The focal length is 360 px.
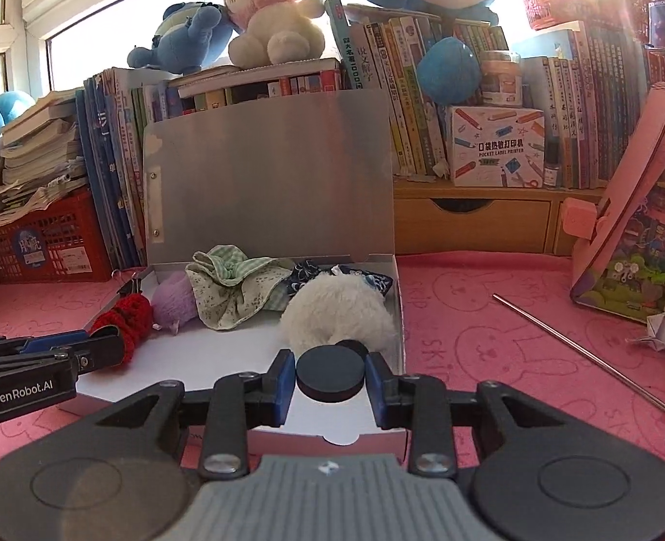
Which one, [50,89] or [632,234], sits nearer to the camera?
[632,234]

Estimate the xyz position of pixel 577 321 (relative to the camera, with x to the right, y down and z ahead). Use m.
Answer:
(0.240, 0.049, 0.293)

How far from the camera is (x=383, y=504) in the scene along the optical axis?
1.83 inches

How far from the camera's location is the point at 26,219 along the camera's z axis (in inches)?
16.97

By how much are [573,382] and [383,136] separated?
300 mm

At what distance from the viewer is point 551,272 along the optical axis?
37.8 centimetres

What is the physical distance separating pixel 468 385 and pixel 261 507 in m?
0.240

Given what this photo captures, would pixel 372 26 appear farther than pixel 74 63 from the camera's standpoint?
No

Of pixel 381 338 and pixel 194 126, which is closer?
pixel 381 338

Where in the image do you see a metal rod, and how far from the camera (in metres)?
[587,354], 0.248 metres

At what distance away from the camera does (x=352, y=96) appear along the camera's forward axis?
36.1 cm

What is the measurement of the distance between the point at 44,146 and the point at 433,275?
22.32 inches

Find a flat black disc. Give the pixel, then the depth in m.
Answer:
(330,374), 0.135 m

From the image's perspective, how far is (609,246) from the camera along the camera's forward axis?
10.71 inches

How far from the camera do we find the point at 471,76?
345mm

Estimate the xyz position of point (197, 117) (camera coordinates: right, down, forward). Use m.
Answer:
(-0.164, -0.187, 0.393)

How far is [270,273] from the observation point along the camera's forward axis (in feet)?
1.146

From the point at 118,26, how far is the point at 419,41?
23.51 inches

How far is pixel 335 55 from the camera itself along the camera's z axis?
395mm

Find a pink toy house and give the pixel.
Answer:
[644,221]
